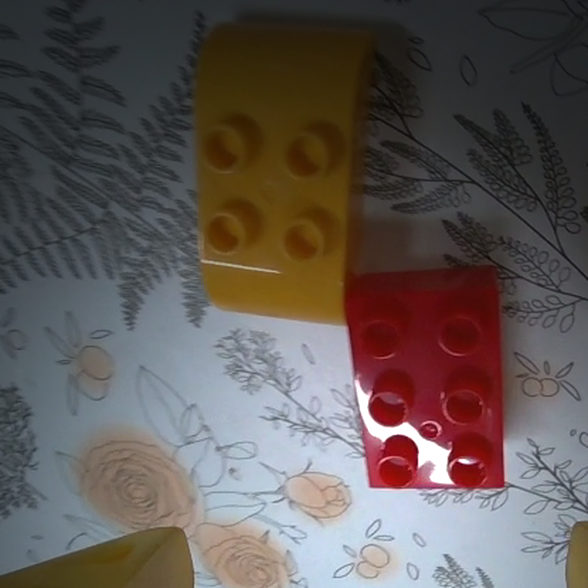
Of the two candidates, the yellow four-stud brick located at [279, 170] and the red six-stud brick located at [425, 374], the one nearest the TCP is the red six-stud brick.
